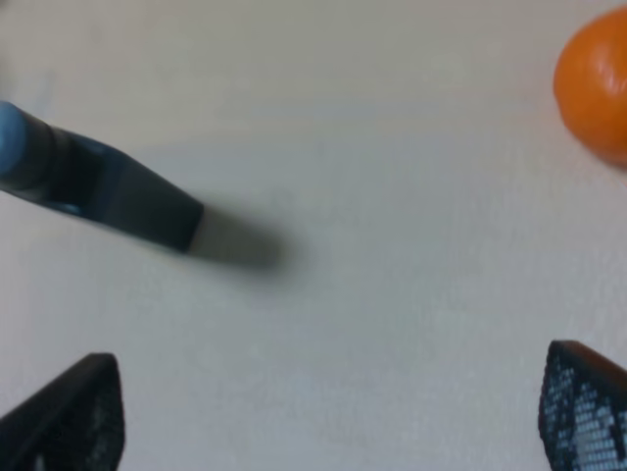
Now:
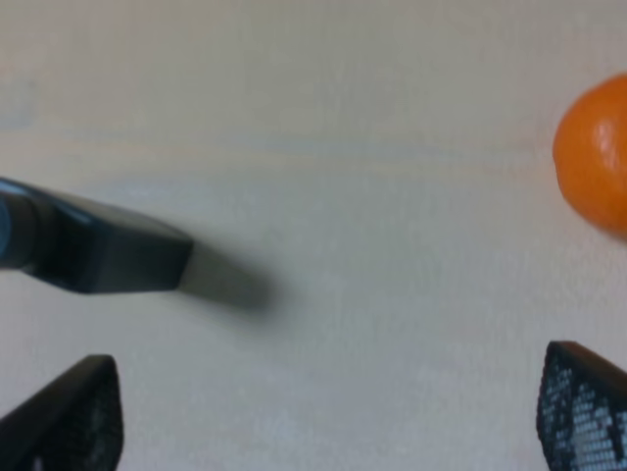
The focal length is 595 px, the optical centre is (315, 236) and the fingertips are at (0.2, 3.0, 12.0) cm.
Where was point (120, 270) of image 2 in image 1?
[131, 208]
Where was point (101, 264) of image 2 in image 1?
[113, 195]
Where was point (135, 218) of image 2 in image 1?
[148, 167]
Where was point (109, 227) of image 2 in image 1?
[122, 157]
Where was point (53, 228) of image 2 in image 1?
[67, 151]
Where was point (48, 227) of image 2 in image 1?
[62, 151]
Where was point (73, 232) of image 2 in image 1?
[87, 158]
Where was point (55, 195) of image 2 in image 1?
[71, 131]
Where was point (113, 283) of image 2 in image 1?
[124, 218]
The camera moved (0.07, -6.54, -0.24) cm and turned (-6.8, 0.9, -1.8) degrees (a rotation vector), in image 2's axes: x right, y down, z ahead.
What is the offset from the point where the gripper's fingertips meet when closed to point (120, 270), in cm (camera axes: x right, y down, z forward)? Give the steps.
Same point in image 1: (131, 208)
Lens distortion: small
With the camera's turn undone = (131, 208) rotated by (6.8, -0.9, 1.8) degrees = (120, 130)
Shift in y = 130 - 270 = -140 px
Pixels from centre = 130 - 236 = -106 px
Depth = (focal length * move down - pixels from centre * move ahead) / shift = (595 * (-6.54) - (-106) * (-0.24)) / (-140) = (-3891.3 - 25.44) / (-140) = -3916.74 / (-140) = 28.0 cm
Right of the camera = (x - centre x) * depth / focal length = (120 - 315) * 28.0 / 595 = -9.2 cm
Down from the camera = (y - centre y) * depth / focal length = (270 - 236) * 28.0 / 595 = 1.6 cm
Offset = (right, down, depth) - fingertips = (-9.2, 1.6, 28.0) - (0.2, 3.0, 12.0) = (-9.4, -1.4, 16.0) cm
Between the fingers? no
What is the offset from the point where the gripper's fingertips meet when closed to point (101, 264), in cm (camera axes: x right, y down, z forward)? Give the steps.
Same point in image 1: (113, 195)
Lens distortion: small
With the camera's turn undone = (113, 195) rotated by (6.8, -0.9, 1.8) degrees = (102, 116)
Shift in y = 116 - 264 = -148 px
Pixels from centre = 116 - 236 = -120 px
Depth = (focal length * move down - pixels from centre * move ahead) / shift = (595 * (-6.54) - (-120) * (-0.24)) / (-148) = (-3891.3 - 28.8) / (-148) = -3920.1 / (-148) = 26.5 cm
Right of the camera = (x - centre x) * depth / focal length = (101 - 315) * 26.5 / 595 = -9.5 cm
Down from the camera = (y - centre y) * depth / focal length = (264 - 236) * 26.5 / 595 = 1.2 cm
Offset = (right, down, depth) - fingertips = (-9.5, 1.2, 26.5) - (0.2, 3.0, 12.0) = (-9.7, -1.8, 14.5) cm
Between the fingers? no
